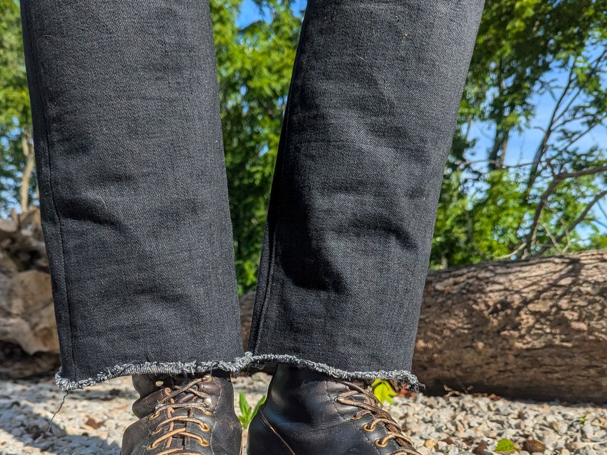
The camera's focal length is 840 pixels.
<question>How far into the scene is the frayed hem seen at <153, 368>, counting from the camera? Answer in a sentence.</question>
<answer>The frayed hem seen at <153, 368> lies at roughly 54.9 cm from the camera.</answer>
